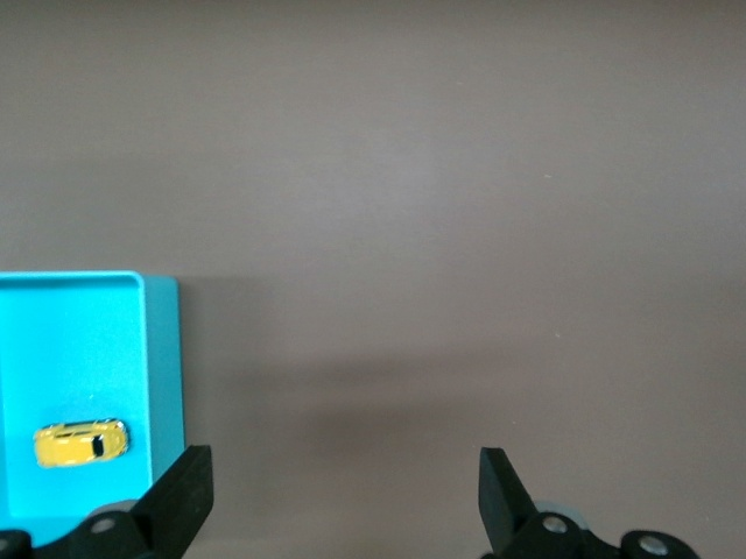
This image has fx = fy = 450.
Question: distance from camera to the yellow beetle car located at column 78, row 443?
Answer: 52.5 cm

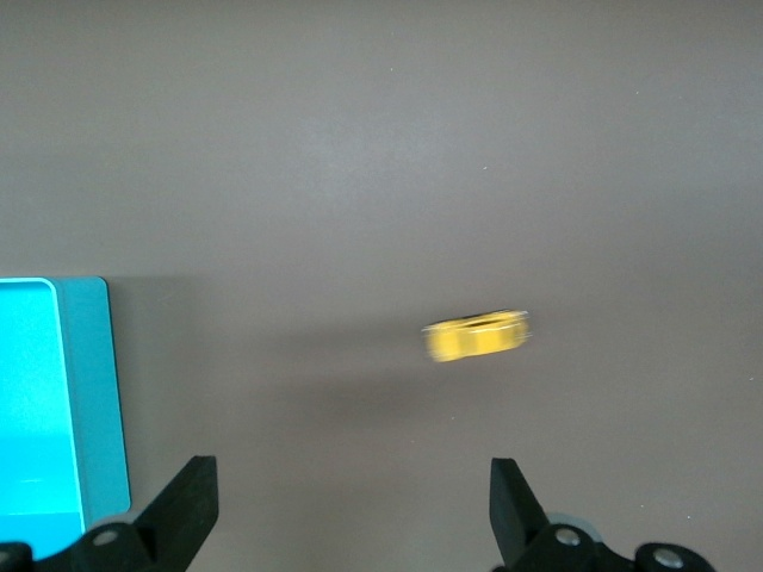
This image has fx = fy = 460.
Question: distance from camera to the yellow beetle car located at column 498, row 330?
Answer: 54.7 cm

